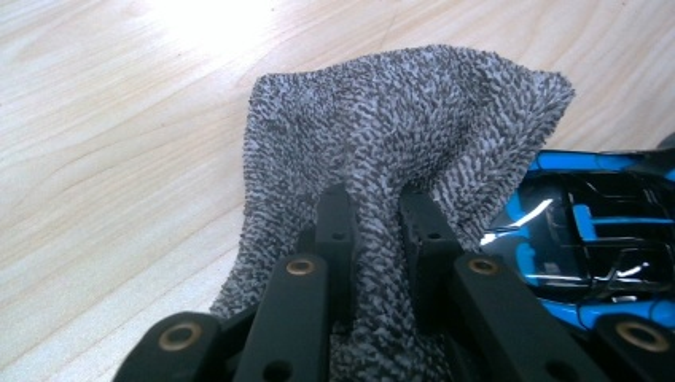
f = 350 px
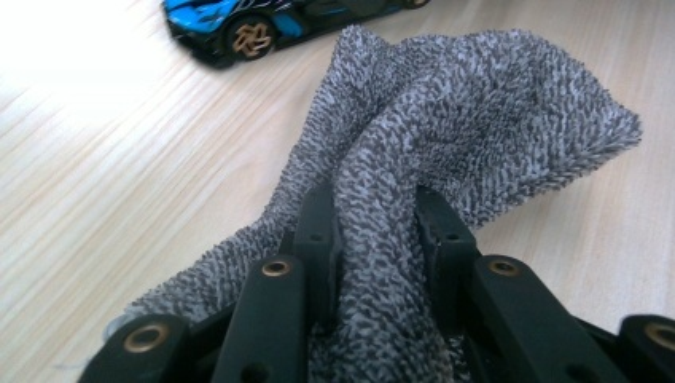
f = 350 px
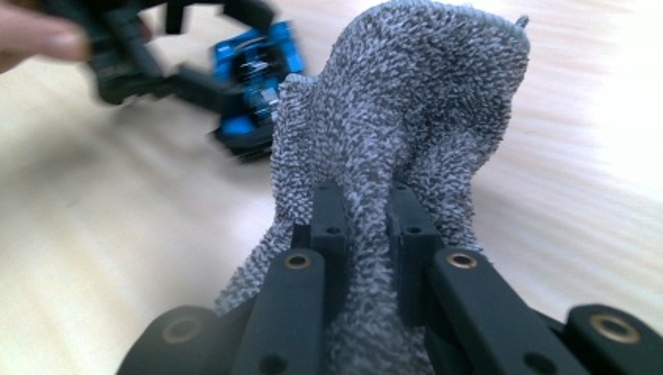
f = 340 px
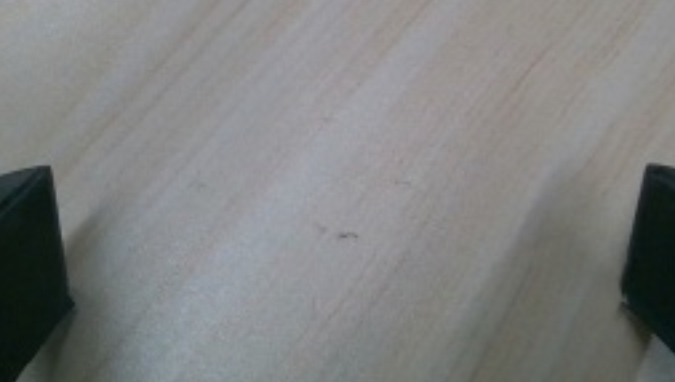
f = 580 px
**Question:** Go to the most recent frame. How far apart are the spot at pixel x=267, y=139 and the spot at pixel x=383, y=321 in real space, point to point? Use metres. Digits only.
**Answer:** 0.039

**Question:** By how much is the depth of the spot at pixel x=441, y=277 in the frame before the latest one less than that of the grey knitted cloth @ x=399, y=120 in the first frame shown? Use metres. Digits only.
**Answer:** 0.031

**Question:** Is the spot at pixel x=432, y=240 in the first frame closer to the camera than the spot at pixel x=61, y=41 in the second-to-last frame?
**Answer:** yes

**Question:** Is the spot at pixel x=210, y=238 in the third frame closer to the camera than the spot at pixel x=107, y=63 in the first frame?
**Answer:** no

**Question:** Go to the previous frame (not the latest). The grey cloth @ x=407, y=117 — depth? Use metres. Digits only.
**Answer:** 0.101

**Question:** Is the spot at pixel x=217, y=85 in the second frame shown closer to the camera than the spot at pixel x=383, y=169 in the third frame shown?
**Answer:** no

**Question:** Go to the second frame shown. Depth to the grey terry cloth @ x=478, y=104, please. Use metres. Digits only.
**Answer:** 0.097

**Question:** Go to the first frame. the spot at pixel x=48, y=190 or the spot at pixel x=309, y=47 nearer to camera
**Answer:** spot at pixel x=48, y=190

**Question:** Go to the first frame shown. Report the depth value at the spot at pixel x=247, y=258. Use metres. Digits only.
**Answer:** 0.098

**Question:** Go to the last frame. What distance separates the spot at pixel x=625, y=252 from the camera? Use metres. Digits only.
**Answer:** 0.108

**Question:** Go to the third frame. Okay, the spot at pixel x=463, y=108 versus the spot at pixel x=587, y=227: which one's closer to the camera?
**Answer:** spot at pixel x=463, y=108

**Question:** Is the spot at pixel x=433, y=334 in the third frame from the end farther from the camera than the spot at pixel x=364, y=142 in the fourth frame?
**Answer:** no

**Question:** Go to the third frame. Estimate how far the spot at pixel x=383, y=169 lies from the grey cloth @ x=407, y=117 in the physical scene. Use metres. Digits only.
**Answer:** 0.020

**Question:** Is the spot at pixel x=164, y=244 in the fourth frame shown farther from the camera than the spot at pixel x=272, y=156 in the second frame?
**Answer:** no

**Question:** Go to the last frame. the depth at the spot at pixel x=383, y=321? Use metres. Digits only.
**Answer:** 0.099

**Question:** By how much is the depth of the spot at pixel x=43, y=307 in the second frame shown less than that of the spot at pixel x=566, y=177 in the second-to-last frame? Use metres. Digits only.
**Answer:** 0.061

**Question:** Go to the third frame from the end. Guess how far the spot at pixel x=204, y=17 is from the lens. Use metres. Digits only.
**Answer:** 0.151

